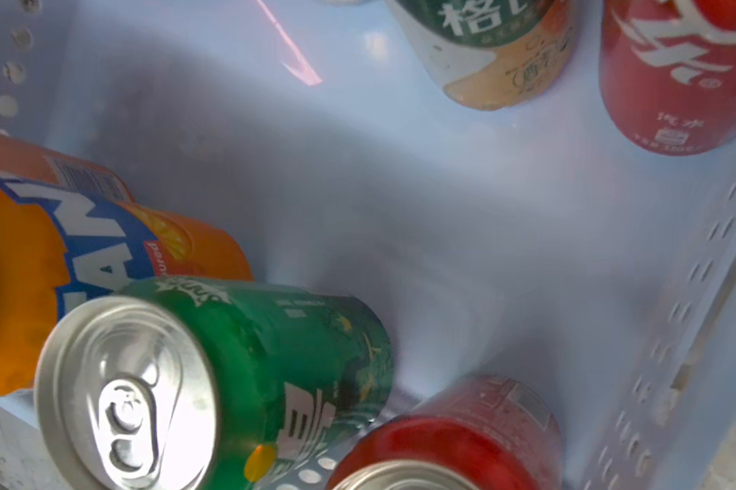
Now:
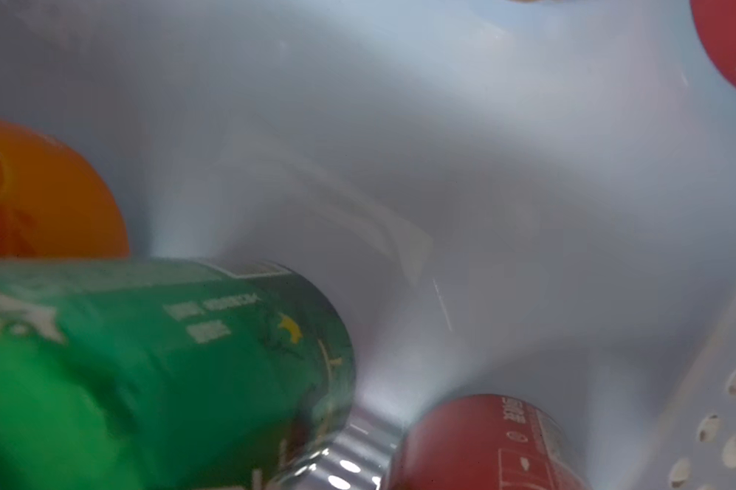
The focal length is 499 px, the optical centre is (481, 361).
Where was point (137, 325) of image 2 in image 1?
[260, 305]
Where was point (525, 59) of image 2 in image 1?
[496, 146]
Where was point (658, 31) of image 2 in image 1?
[584, 117]
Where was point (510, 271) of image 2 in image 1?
[496, 287]
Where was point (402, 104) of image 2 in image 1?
[419, 183]
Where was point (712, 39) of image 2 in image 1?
[614, 119]
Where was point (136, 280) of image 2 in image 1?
[260, 289]
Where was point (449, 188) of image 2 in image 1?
[451, 234]
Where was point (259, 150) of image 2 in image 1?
[332, 222]
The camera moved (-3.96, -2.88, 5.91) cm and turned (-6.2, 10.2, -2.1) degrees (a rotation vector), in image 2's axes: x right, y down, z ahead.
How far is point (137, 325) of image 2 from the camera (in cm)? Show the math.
Match in image 1: (260, 305)
Lens distortion: small
Without the rotation = (260, 305) rotated by (6.2, -10.2, 2.1) degrees = (141, 229)
Shift in y = 229 - 325 = -96 px
Pixels from centre = 229 - 361 = -132 px
Depth = (focal length * move down - pixels from centre * move ahead) / shift = (499 * (-2.88) - (-132) * 5.91) / (-96) = (-1437.12 - (-780.12)) / (-96) = -657 / (-96) = 6.8 cm
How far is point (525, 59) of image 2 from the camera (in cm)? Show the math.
Match in image 1: (496, 146)
Lens distortion: small, but non-square pixels can throw off triangulation
Estimated depth: about 14.2 cm
